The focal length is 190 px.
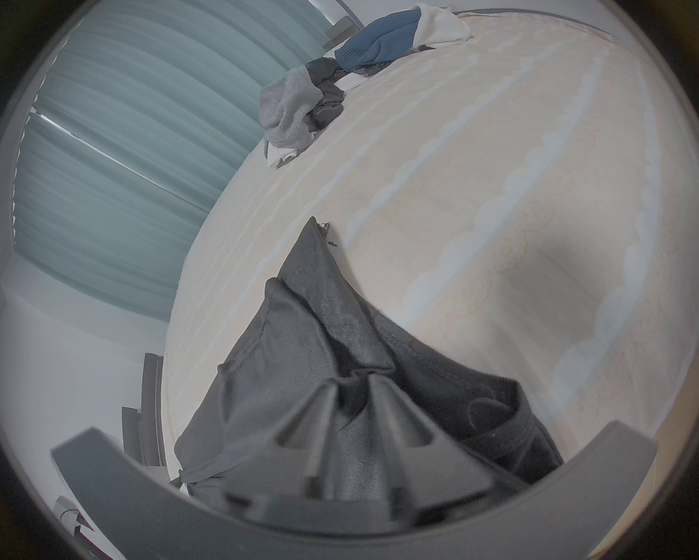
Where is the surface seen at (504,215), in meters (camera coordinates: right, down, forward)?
(0.082, -0.035, 0.079)

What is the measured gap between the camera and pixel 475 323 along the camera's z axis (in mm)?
75

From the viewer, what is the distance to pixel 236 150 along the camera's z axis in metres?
1.070

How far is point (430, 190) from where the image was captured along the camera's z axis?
112mm

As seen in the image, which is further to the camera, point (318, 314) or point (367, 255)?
point (318, 314)

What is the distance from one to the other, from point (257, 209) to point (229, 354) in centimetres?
24.6

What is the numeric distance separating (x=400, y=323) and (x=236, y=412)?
0.210 meters

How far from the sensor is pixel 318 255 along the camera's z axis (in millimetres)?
156

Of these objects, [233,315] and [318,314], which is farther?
[233,315]

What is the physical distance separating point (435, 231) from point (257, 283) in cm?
19.1

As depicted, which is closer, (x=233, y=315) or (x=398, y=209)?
(x=398, y=209)

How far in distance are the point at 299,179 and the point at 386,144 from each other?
0.136 metres

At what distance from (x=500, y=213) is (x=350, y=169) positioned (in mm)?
145

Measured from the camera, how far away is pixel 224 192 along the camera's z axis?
945mm

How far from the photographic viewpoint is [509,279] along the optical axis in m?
0.070

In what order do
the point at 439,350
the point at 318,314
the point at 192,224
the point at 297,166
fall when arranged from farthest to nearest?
the point at 192,224 → the point at 297,166 → the point at 318,314 → the point at 439,350

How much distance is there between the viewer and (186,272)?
0.791 m

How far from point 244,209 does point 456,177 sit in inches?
16.48

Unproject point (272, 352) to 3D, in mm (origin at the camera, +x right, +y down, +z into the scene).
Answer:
(-74, 69, 168)

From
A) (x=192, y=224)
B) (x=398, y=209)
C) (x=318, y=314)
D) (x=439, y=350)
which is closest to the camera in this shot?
(x=439, y=350)

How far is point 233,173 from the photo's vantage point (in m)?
1.172

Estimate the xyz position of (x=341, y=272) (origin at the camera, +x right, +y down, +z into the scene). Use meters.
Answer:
(-0.006, -0.007, 0.143)

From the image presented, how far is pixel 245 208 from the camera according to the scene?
37.4cm
